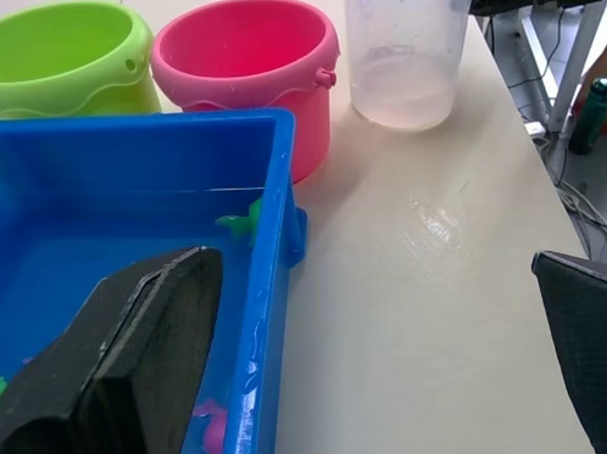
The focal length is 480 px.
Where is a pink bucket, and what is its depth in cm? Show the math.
Position in the image: (250, 52)
Edges: (181, 16), (328, 109)
Apparent size = √((328 − 181)² + (109 − 16)²) = 174 px
Real size ≈ 12.0 cm
Distance from the camera = focal length × real size / apparent size = 480 × 12.0 / 174 = 33.1 cm
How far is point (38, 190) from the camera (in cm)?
29.9
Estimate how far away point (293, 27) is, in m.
0.35
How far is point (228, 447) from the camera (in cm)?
15.0
